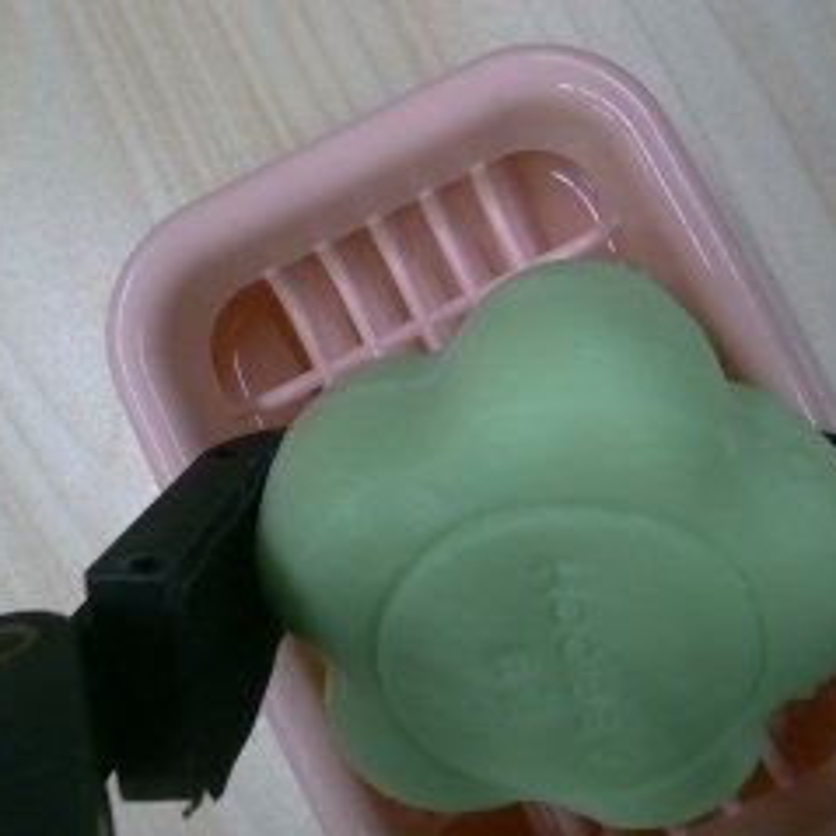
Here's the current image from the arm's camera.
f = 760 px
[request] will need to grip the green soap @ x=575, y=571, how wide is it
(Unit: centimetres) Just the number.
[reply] 5.3
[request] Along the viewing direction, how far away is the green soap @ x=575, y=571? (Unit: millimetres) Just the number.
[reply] 63
